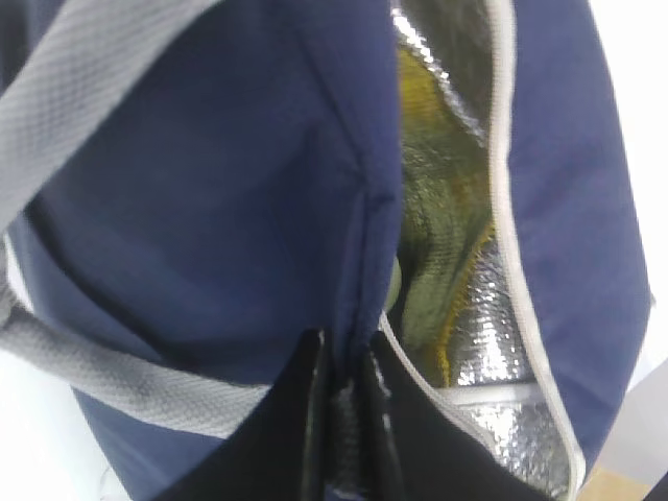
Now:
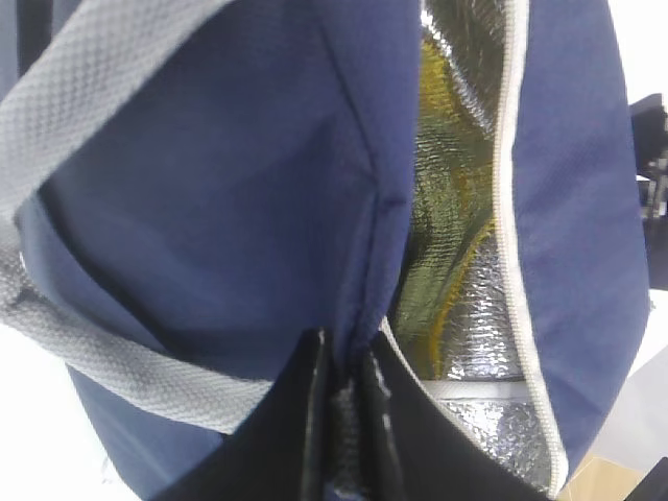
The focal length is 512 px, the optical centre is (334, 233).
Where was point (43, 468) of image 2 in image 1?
out of view
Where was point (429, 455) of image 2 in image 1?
on the gripper
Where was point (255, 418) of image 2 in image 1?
on the gripper
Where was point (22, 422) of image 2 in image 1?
out of view
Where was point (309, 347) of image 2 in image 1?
on the gripper
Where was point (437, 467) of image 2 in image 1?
on the gripper
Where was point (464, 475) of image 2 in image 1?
on the gripper
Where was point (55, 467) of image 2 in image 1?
out of view
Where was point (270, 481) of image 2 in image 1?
on the gripper
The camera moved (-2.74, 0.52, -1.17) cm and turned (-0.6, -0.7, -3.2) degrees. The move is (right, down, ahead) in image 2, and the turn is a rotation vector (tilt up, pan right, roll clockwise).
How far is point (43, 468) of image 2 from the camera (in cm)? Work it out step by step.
Same point in image 1: out of view, so can't triangulate
Depth by eye ≈ 26.2 cm
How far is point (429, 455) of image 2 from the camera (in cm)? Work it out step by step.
Same point in image 1: it moves with the camera, so can't triangulate
Depth by eye ≈ 7.0 cm
